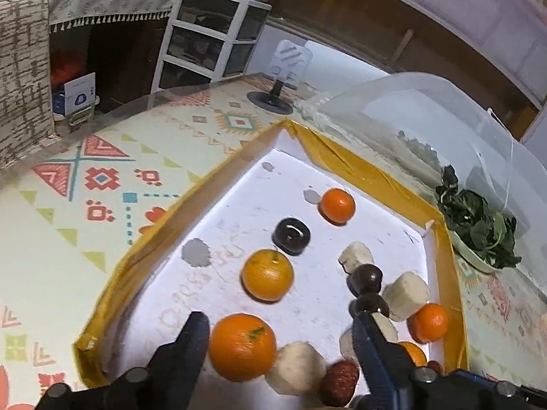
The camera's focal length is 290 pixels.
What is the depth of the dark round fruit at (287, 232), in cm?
22.6
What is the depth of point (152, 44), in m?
1.093
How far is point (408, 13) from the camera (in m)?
1.020
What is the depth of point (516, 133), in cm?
108.2
